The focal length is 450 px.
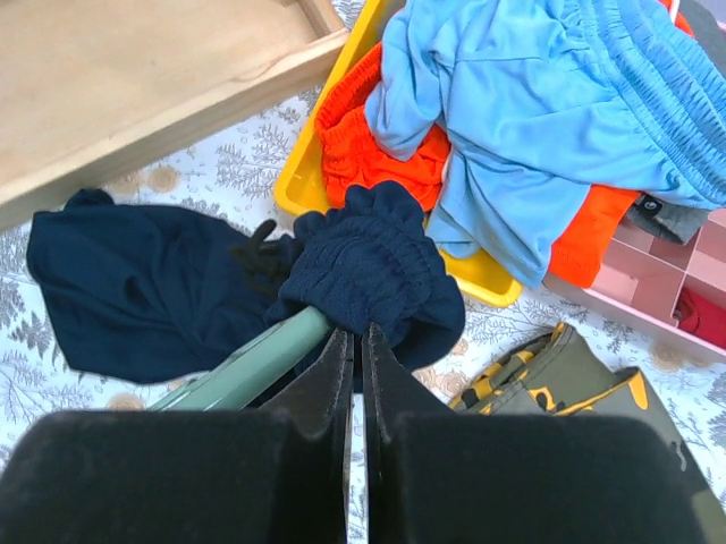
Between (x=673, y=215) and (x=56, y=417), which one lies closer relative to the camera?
(x=56, y=417)

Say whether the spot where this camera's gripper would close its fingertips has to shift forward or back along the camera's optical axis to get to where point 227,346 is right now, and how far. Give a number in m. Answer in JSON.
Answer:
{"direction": "forward", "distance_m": 0.262}

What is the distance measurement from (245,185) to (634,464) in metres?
0.472

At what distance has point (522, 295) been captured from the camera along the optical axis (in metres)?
0.478

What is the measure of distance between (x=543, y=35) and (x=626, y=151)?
0.401ft

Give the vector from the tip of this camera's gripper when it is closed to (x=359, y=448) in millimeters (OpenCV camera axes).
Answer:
(-3, 154, 300)

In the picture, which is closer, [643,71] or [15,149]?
[643,71]

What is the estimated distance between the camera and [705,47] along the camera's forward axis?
1.348 ft

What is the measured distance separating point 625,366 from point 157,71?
0.593 metres

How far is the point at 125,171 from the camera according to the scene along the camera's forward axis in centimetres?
45.1

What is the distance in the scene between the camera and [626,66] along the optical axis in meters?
0.365

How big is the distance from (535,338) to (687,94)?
0.836 ft

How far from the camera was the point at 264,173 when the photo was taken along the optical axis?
470 millimetres

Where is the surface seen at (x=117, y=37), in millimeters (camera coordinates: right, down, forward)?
(-262, -255, 469)

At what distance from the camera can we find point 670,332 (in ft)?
1.323

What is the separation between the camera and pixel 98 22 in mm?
469

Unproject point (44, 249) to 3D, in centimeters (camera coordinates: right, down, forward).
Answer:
(-28.0, -2.4, 38.8)

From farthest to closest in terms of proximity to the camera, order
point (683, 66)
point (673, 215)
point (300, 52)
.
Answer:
point (300, 52)
point (673, 215)
point (683, 66)

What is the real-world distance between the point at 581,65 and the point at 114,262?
45.1 cm

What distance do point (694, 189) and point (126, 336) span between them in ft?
1.663

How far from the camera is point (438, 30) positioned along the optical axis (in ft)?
1.299

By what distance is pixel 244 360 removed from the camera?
0.131 m

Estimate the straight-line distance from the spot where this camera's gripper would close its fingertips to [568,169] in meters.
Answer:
0.309

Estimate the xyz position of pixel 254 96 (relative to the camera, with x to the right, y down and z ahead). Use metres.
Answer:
(-0.109, -0.180, 0.444)

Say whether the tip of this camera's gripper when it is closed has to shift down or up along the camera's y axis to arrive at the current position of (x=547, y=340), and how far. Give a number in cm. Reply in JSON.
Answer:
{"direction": "down", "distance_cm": 4.6}

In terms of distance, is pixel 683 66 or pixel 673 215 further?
pixel 673 215

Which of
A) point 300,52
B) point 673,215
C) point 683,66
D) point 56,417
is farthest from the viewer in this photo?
point 300,52
